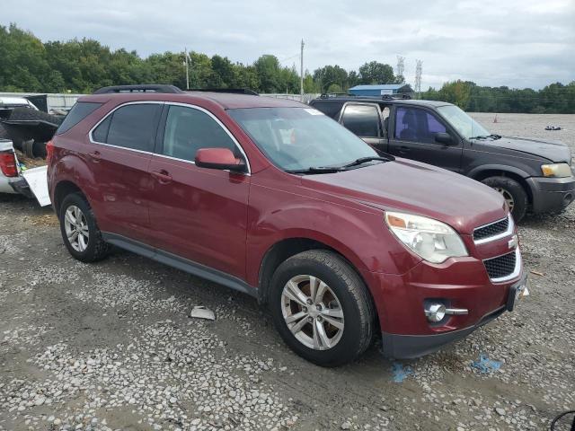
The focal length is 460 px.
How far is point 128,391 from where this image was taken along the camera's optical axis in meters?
2.87

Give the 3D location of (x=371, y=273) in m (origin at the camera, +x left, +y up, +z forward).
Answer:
(-0.50, -0.35, 2.73)

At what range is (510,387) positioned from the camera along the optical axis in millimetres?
2969

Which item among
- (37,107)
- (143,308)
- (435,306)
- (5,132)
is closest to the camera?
(435,306)

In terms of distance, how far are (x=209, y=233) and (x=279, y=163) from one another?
2.56 ft

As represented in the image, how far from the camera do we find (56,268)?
4.85m

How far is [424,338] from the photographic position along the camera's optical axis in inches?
109

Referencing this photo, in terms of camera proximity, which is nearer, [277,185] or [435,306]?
[435,306]

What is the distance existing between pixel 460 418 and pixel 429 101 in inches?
231

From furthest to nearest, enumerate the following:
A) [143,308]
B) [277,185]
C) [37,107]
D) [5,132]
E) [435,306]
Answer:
[37,107] > [5,132] > [143,308] > [277,185] > [435,306]

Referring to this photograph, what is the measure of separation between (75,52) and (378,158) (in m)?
88.6

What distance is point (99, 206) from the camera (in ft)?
14.8

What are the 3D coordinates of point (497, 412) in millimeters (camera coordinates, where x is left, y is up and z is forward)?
(-1254, -1179, 2723)

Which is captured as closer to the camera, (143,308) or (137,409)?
(137,409)

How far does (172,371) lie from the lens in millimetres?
3080

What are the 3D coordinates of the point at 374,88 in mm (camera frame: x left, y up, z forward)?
(-7366, 10801, 38688)

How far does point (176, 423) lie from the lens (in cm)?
260

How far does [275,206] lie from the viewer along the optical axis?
317cm

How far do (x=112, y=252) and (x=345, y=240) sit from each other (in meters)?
3.33

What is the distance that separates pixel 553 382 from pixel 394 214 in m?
1.60

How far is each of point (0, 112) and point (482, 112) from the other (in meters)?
69.6

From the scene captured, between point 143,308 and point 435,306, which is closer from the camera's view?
point 435,306

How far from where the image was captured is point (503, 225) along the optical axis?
3.14m
